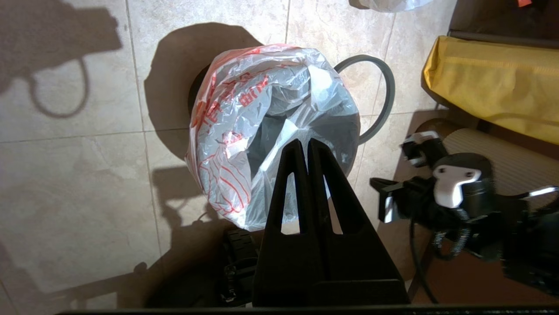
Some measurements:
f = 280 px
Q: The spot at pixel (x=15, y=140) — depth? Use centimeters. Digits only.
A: 50.2
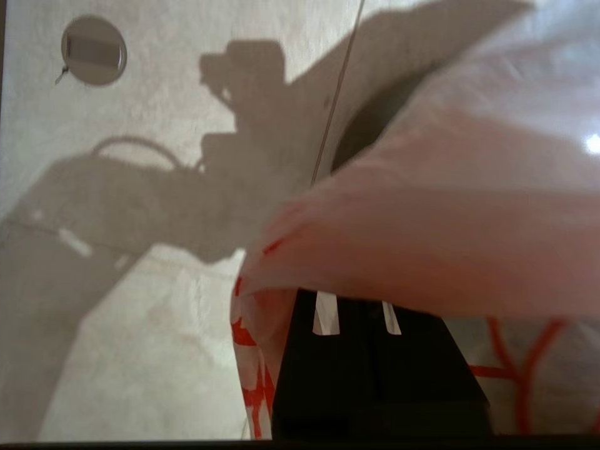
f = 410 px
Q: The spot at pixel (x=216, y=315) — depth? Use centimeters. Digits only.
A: 43.7
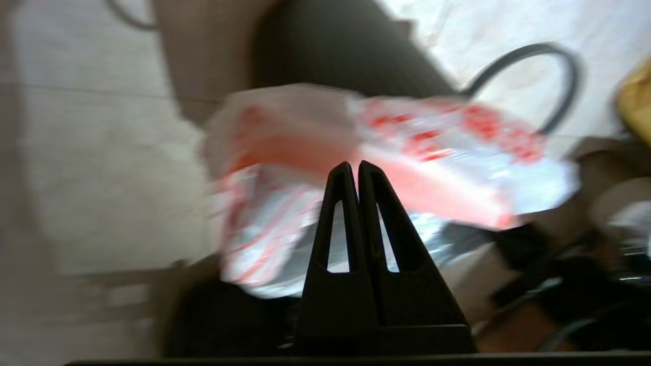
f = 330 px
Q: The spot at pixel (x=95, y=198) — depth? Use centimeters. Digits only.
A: 51.8
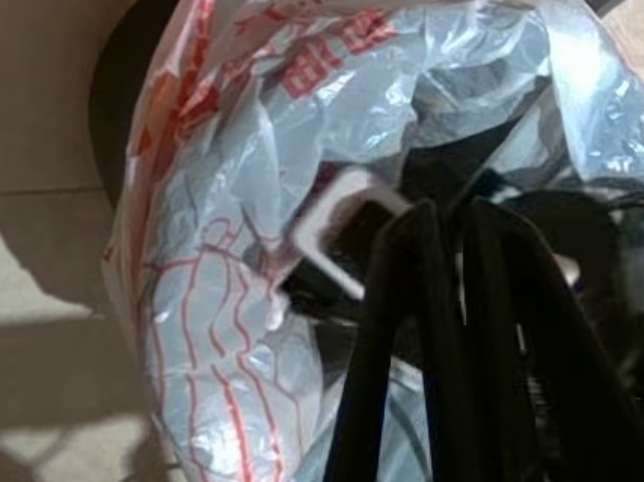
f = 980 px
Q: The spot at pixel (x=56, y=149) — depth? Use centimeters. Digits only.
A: 61.8
